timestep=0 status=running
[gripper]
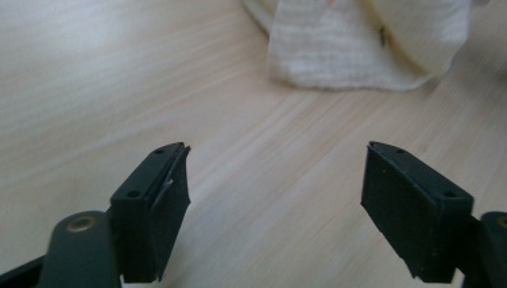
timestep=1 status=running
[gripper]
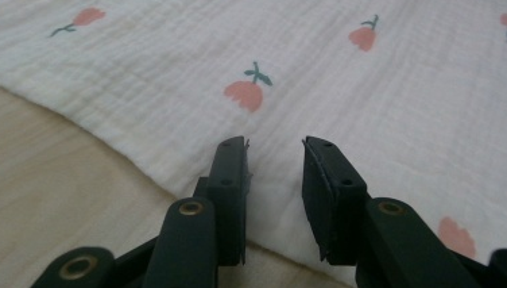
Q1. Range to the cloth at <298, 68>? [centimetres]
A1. Approx. 14.7 centimeters

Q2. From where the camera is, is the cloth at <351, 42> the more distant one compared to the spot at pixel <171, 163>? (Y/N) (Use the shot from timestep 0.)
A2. Y

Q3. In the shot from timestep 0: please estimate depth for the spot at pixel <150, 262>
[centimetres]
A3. Approx. 7.0 centimeters

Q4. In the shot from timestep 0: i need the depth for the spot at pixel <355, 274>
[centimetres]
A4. Approx. 13.7 centimeters

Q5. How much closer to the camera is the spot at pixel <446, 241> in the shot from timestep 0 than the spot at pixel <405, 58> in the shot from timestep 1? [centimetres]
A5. 8.9 centimeters

